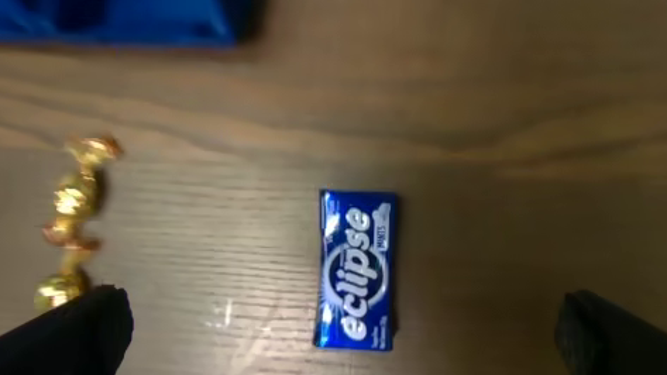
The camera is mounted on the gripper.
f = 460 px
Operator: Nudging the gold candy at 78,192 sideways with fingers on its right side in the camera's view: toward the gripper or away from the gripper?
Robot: Away from the gripper.
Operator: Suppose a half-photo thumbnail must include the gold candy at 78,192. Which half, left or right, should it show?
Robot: Left.
